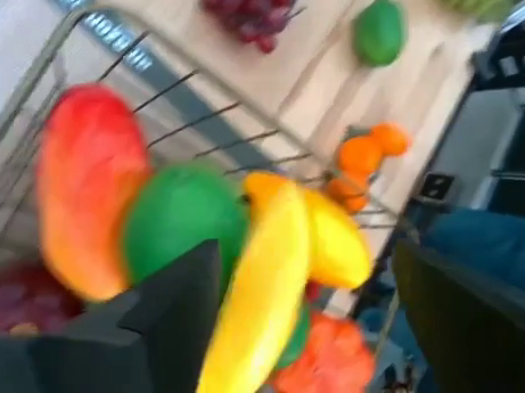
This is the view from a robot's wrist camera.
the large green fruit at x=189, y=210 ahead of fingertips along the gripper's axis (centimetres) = 6.0
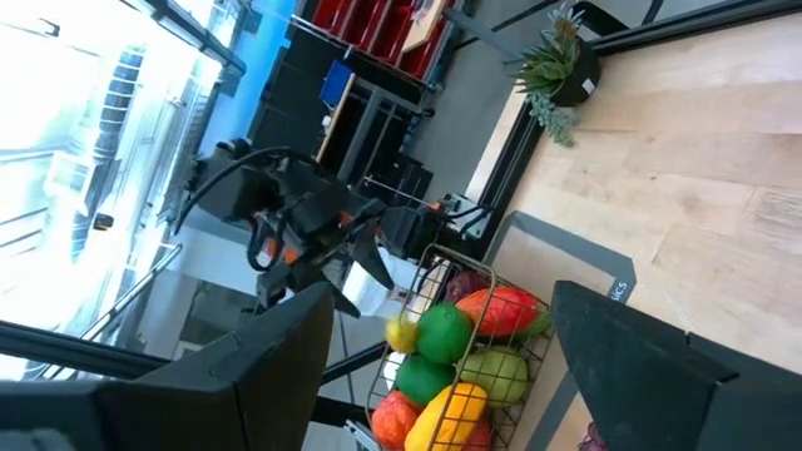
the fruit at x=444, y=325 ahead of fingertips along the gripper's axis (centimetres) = 30.7
